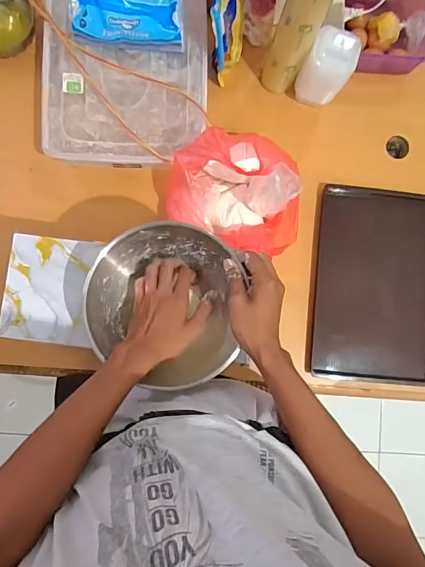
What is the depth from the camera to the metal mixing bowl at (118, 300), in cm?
56.3
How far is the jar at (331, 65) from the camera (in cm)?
70.8
